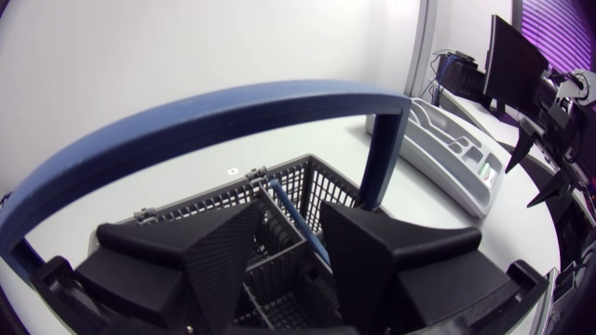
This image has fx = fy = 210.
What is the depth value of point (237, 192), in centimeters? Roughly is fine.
Estimated at 17 cm.
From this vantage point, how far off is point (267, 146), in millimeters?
Maybe 416 mm.
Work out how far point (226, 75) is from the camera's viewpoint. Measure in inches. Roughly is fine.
Point (226, 75) sits about 21 in away.
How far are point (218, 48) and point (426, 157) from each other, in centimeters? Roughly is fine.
They're about 54 cm apart.
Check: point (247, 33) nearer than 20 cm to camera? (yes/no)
No.
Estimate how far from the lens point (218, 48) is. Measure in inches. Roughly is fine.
19 in.
